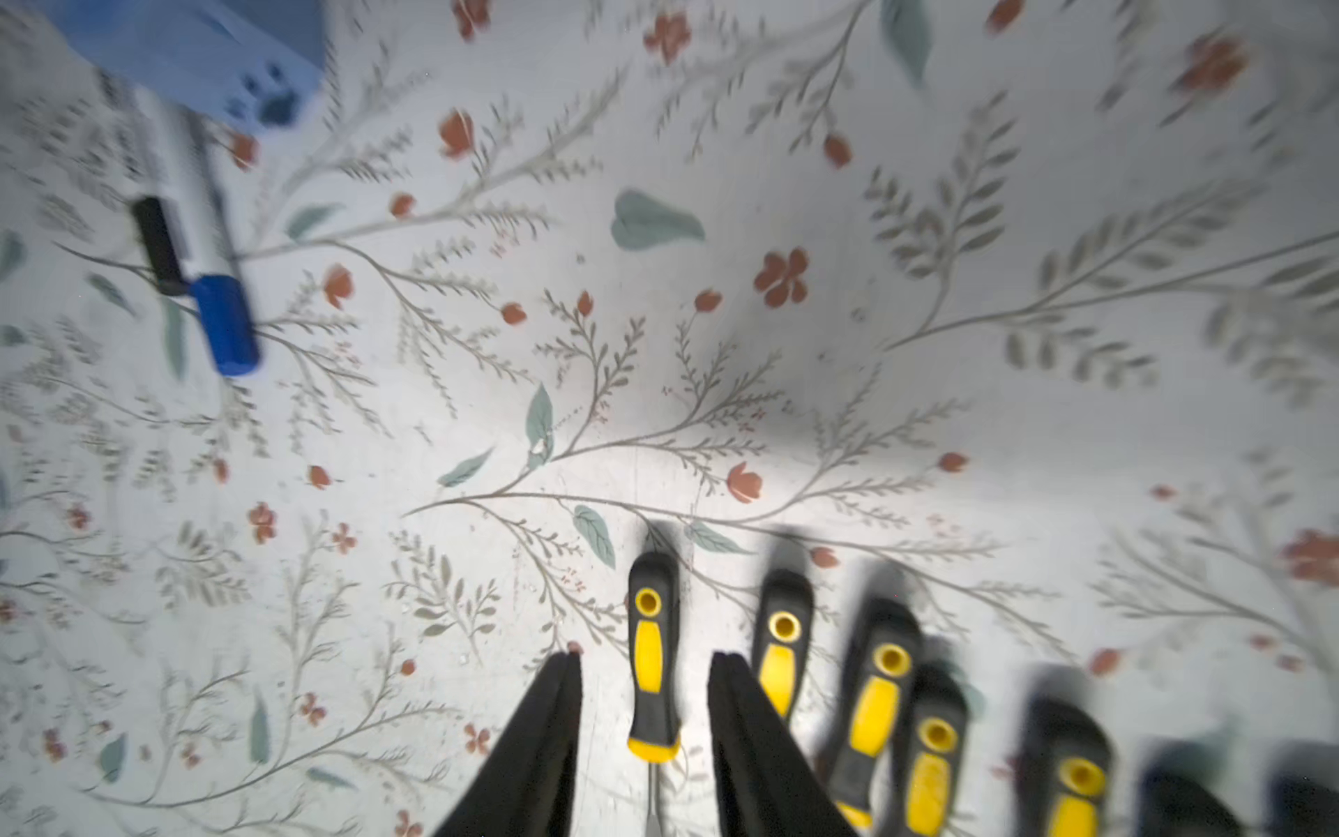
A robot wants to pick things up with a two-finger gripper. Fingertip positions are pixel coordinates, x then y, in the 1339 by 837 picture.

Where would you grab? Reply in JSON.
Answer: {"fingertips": [[766, 755], [798, 487]]}

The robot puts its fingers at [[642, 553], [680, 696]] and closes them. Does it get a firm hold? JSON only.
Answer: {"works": false, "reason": "finger_hits_object"}

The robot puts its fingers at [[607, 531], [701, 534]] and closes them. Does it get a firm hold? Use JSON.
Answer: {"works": false, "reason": "slips"}

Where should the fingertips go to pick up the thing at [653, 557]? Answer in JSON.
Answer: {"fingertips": [[607, 641], [713, 656]]}

